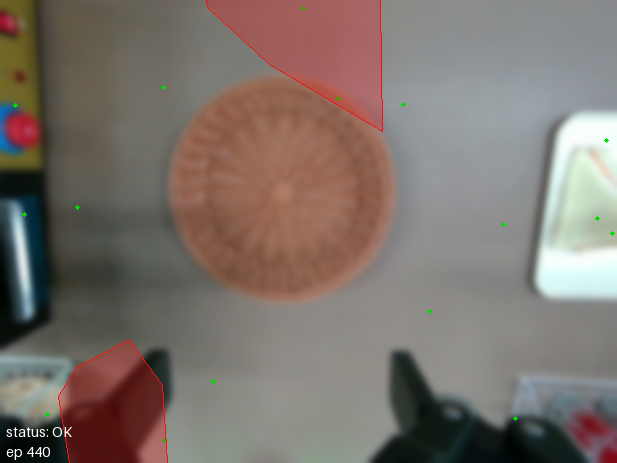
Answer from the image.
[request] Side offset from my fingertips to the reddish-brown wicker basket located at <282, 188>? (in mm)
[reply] left 25 mm
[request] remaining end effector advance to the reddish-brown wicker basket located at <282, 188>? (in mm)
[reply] ~379 mm
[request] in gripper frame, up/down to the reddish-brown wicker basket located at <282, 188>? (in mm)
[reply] up 58 mm
